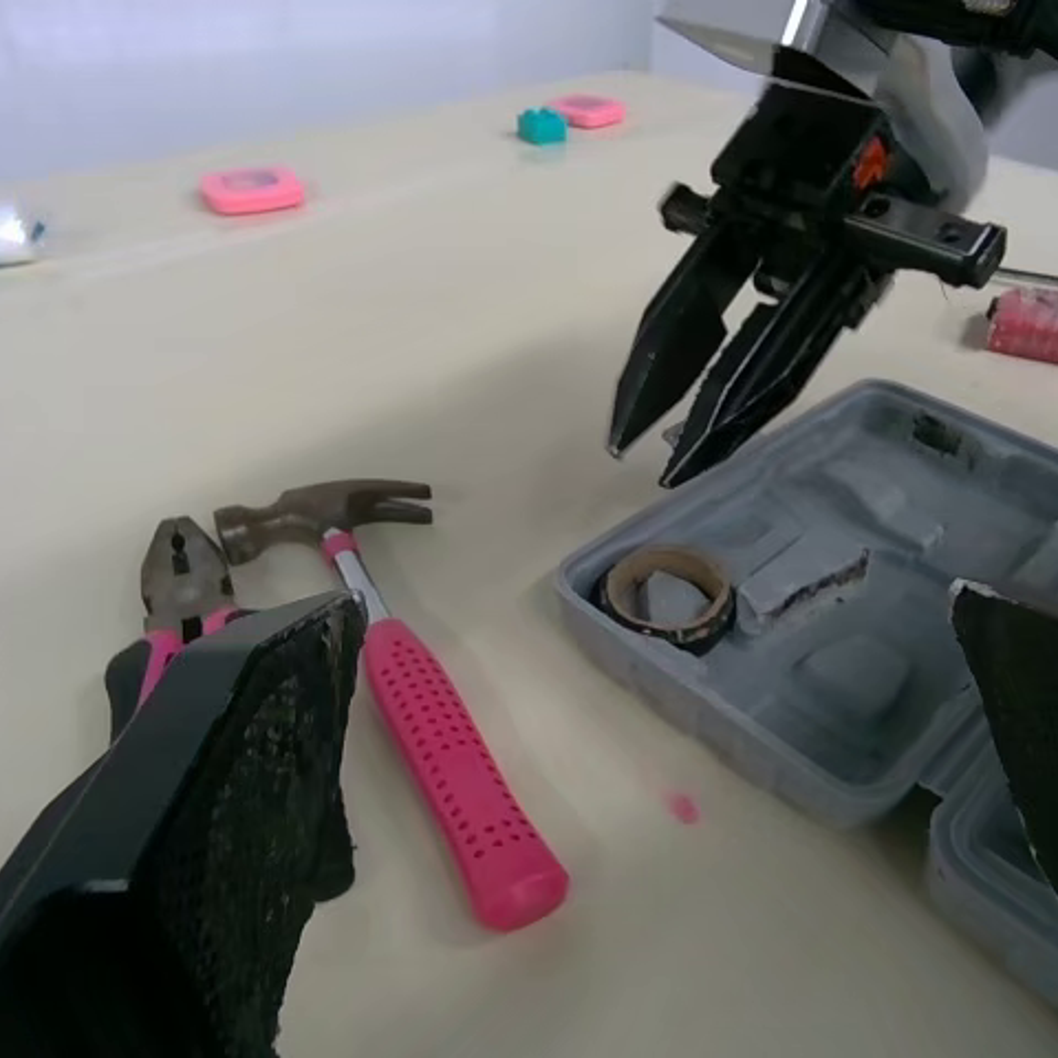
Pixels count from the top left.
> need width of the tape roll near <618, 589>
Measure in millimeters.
40 millimeters
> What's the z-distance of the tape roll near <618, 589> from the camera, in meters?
0.271 meters
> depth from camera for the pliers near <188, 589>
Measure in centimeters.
26.6 centimeters
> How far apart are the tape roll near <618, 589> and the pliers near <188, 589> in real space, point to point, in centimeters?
13.2 centimeters
